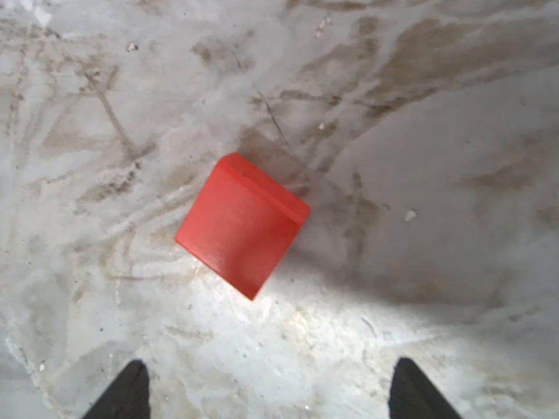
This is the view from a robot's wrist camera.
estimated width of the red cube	30 mm
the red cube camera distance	113 mm
